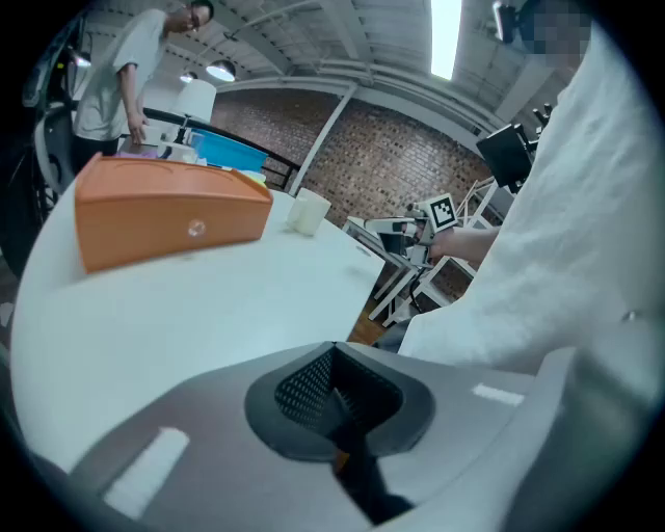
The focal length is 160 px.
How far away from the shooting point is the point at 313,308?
19.8 cm

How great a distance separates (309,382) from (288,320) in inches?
3.69

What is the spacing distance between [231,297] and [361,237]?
4.578 ft

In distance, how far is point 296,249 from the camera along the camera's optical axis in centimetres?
30.4

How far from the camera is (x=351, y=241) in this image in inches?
23.49

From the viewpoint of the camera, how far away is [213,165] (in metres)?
0.579

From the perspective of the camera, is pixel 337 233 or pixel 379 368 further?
pixel 337 233

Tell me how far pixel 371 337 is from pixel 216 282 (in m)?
1.469

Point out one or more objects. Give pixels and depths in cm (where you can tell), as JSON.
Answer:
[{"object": "box", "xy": [171, 214]}, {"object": "mug", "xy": [308, 212], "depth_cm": 36.8}]

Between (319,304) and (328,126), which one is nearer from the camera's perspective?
(319,304)

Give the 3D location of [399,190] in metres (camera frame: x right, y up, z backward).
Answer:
(0.848, 0.943, -1.777)

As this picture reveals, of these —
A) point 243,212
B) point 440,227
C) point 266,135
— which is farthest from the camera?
point 266,135

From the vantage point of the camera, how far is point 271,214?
0.391 metres

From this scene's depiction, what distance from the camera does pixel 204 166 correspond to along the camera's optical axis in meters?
0.203

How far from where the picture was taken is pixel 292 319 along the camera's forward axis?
165 millimetres

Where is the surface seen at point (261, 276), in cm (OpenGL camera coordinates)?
(-9.1, -1.5, -19.1)

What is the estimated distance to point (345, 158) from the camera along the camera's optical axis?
1.905 meters

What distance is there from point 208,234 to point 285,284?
0.121 m
